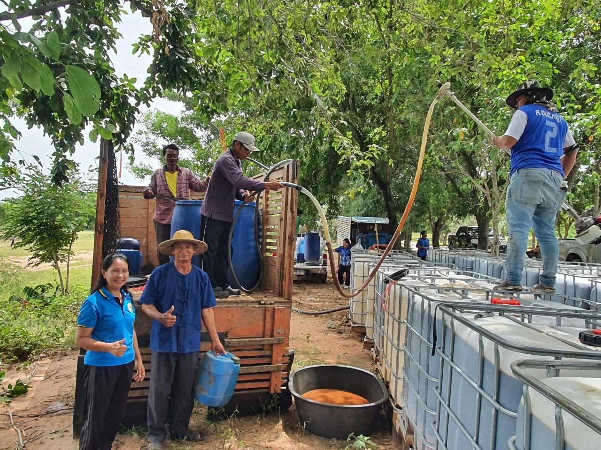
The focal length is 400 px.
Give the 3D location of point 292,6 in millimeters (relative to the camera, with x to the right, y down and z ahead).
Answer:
(-82, -2315, 4270)

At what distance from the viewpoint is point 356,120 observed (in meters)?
12.0

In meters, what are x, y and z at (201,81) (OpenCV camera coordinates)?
(-1.33, -1.92, 5.39)

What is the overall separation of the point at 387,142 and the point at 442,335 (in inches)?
415

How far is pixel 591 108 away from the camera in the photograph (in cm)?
848

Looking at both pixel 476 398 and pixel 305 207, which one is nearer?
pixel 476 398

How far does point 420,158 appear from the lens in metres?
3.61

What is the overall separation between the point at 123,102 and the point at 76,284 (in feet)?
28.6

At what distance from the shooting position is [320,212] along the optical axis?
165 inches

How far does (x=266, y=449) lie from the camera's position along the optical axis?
341cm

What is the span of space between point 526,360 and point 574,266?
4.93 metres

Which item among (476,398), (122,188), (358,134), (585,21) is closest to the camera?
(476,398)

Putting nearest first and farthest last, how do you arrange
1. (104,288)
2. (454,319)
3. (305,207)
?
1. (454,319)
2. (104,288)
3. (305,207)

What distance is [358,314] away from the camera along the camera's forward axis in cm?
696

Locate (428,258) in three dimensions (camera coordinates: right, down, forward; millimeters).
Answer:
(3207, 841, 10125)

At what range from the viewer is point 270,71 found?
4.59m

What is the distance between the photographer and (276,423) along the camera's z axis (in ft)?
12.9

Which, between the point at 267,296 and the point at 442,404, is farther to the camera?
the point at 267,296

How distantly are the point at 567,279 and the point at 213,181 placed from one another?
364cm

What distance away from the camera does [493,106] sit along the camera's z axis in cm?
718

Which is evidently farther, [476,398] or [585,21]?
[585,21]

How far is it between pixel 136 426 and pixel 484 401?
10.6 feet

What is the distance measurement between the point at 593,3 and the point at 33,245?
461 inches
